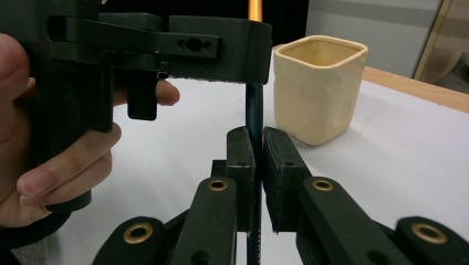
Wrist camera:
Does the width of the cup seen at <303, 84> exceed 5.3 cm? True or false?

true

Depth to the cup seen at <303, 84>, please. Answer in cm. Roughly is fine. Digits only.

26

